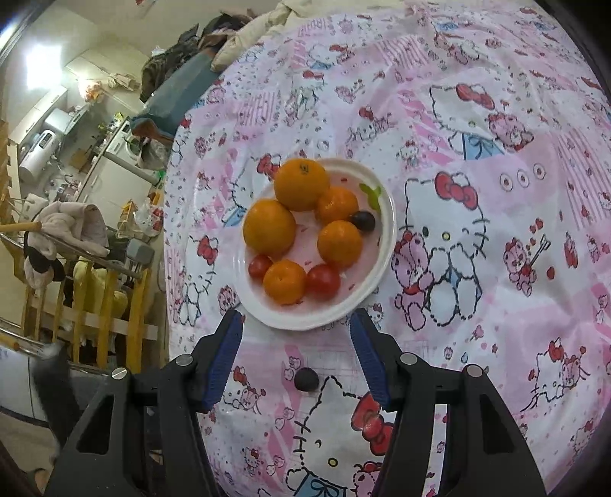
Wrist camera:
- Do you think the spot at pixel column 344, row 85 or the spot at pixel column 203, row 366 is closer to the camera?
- The spot at pixel column 203, row 366
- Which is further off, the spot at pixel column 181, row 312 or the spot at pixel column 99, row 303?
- The spot at pixel column 99, row 303
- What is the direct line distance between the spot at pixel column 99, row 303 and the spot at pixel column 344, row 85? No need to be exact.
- 1.8 m
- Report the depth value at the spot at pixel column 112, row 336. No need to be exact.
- 1.5 m
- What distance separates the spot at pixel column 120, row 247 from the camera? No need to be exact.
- 1.8 m
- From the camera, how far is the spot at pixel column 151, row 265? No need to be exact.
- 1.6 m
